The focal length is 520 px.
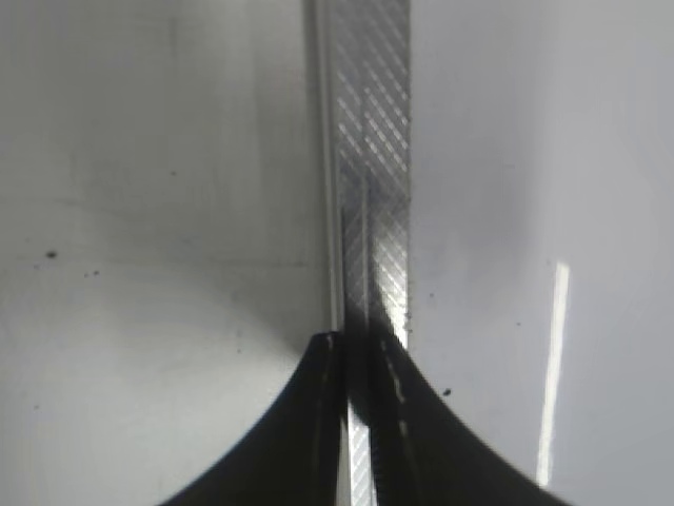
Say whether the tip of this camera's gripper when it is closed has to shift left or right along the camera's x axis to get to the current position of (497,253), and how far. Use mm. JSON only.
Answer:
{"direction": "right", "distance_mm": 39}

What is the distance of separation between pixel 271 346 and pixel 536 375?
0.076 m

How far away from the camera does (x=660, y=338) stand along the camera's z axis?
154 mm

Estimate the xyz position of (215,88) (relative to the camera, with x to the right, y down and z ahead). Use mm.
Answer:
(-26, -31, 109)

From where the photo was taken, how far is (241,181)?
0.381 ft

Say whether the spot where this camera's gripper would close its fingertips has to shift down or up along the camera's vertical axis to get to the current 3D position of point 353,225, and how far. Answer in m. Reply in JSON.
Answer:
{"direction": "up", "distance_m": 0.038}

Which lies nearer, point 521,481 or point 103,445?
point 521,481

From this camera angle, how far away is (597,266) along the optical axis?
0.141 meters

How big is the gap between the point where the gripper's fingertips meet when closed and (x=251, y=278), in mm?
34

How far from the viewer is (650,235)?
142mm

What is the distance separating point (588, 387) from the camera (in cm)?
15.3

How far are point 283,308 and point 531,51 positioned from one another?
8.4cm

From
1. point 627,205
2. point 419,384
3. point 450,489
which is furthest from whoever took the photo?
point 627,205

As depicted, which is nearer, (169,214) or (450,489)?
(450,489)

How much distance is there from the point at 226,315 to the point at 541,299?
8.3cm

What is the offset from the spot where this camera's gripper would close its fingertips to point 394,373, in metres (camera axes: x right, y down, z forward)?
(0.008, -0.010, -0.024)

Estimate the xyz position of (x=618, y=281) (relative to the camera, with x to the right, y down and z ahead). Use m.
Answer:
(0.078, 0.013, 0.145)

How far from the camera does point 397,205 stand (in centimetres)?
11.8

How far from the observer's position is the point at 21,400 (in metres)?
0.120

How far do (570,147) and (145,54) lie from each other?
0.329 ft

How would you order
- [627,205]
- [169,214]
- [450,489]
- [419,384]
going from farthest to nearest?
[627,205] → [169,214] → [419,384] → [450,489]

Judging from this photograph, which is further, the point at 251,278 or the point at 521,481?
the point at 251,278

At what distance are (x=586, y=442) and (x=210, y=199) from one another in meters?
0.133

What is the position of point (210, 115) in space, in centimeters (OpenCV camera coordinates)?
(-2.7, -2.6, 11.1)

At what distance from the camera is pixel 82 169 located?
0.109 meters

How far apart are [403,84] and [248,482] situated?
0.083 m

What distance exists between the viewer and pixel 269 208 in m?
0.119
